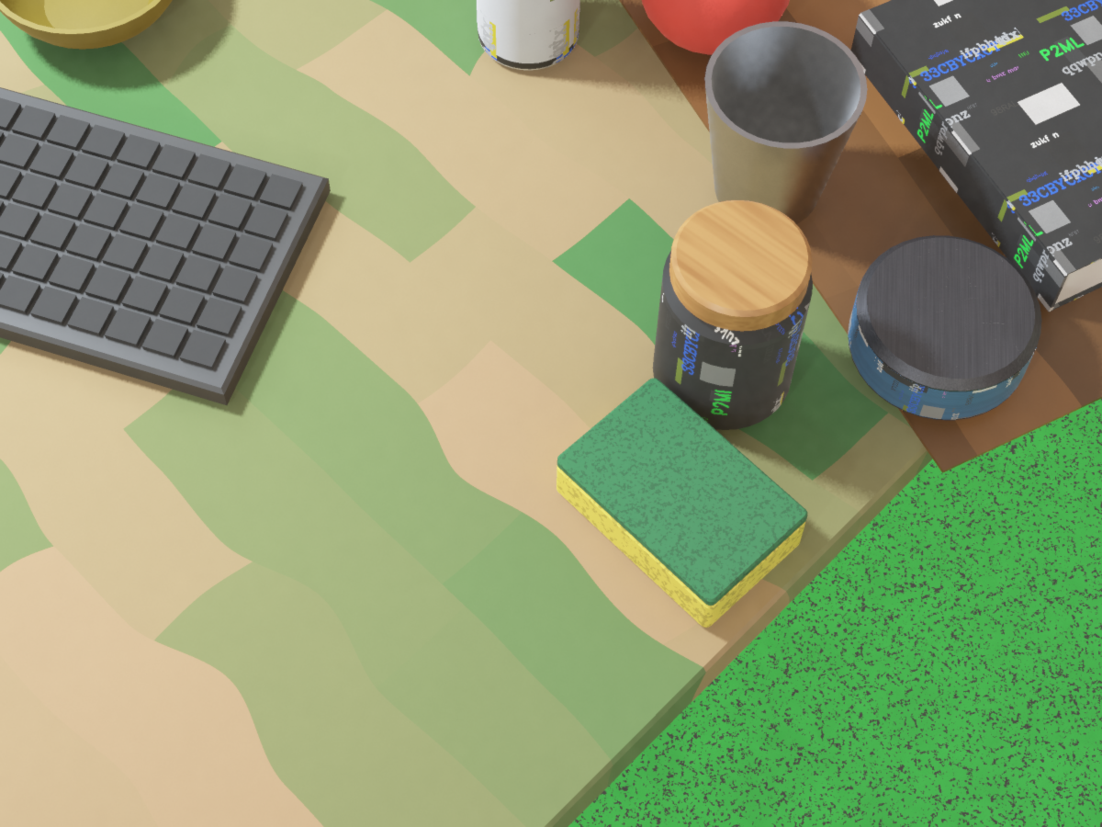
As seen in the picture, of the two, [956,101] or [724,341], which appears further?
[956,101]

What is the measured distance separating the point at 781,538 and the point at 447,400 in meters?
0.173

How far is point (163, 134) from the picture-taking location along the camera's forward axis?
3.036 feet

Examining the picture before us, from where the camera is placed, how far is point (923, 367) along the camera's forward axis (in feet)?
2.742

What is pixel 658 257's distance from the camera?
2.981ft

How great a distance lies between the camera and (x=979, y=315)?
850mm

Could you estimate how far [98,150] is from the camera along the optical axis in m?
0.917

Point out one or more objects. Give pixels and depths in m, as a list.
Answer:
- sponge (680,501): 0.809 m
- can (943,327): 0.846 m

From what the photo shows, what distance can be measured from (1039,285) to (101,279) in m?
0.447

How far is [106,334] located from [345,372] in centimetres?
11.2

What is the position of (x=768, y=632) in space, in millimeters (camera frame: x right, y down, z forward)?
(205, 207, 1755)

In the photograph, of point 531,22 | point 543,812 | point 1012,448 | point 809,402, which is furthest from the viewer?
point 1012,448

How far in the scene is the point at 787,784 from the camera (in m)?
1.682

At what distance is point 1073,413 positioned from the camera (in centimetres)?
187.6

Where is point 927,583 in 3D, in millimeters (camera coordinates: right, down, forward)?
(361, 163, 1782)

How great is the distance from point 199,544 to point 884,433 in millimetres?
317

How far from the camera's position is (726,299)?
2.550 ft

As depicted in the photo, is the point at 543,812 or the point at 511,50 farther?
the point at 511,50
